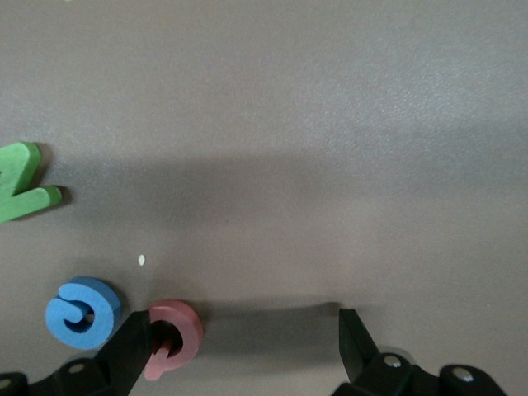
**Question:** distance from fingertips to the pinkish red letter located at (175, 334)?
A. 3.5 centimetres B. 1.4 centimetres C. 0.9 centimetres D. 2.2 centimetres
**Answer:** A

